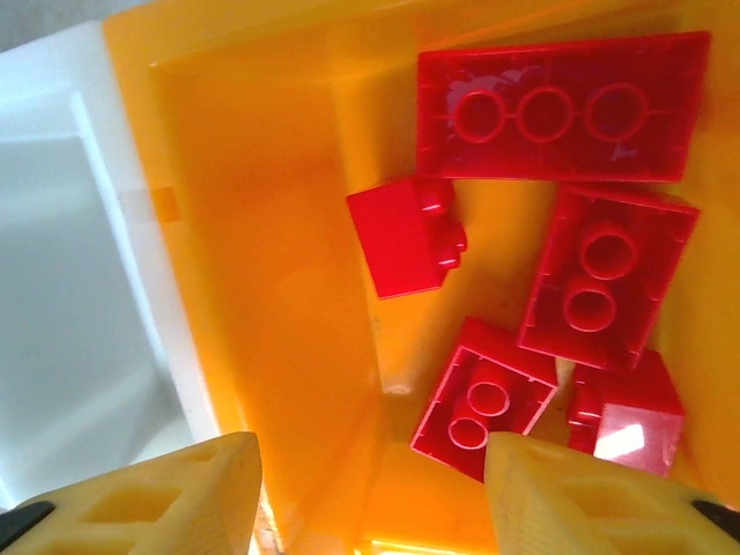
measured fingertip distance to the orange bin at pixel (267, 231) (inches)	2.3
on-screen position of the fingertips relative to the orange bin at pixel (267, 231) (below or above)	below
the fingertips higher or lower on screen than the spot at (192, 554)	higher
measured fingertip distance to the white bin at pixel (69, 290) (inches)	6.1
